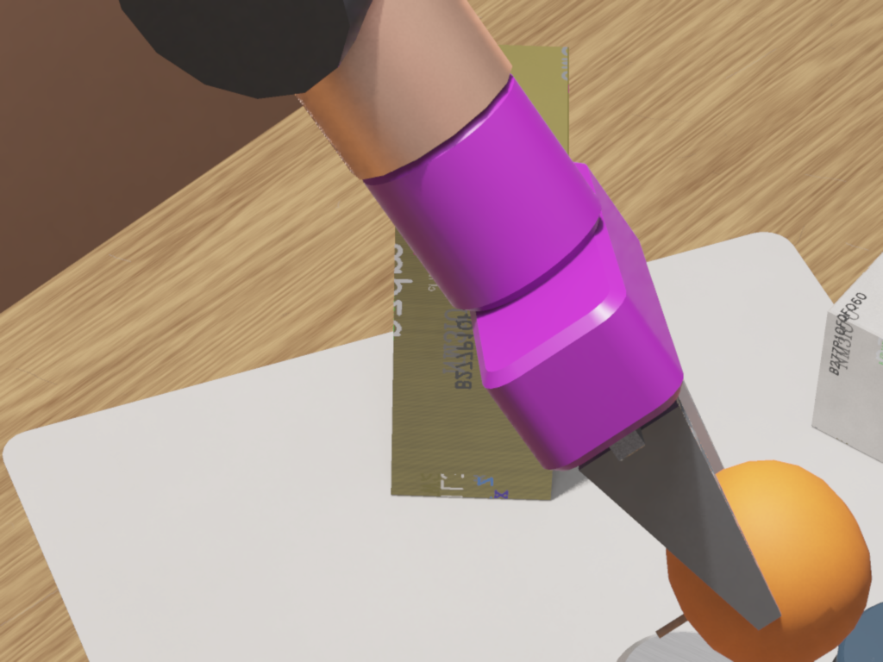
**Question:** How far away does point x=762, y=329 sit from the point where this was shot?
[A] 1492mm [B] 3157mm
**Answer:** A

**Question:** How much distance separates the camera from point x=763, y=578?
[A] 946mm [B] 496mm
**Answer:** A

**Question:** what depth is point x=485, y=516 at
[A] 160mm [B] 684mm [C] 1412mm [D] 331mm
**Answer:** C

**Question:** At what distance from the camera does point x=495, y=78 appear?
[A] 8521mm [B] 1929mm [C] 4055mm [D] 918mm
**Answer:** D

